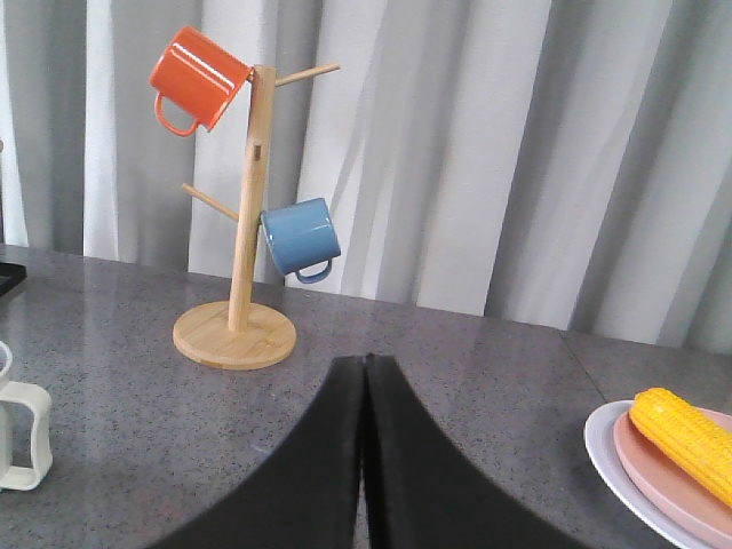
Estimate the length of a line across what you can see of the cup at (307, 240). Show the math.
True size ≈ 6.6 cm
Edges: (271, 252), (334, 233)
Apparent size = √((334 - 271)² + (252 - 233)²) = 66 px
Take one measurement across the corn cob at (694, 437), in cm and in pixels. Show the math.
True size ≈ 4.6 cm
Edges: (675, 461), (709, 420)
Apparent size = √((709 - 675)² + (461 - 420)²) = 53 px
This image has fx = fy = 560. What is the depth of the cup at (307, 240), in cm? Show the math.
Distance from the camera = focal length · true size / apparent size = 560 · 6.6 / 66 = 56.0 cm
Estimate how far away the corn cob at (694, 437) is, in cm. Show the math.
Distance from the camera = focal length · true size / apparent size = 560 · 4.6 / 53 = 48.6 cm
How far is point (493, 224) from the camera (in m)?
0.720
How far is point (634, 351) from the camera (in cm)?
75.8
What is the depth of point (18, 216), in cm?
72.3
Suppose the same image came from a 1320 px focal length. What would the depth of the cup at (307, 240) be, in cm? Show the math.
Distance from the camera = focal length · true size / apparent size = 1320 · 6.6 / 66 = 132.0 cm
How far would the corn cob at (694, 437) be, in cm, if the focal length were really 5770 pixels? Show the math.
Distance from the camera = focal length · true size / apparent size = 5770 · 4.6 / 53 = 500.8 cm
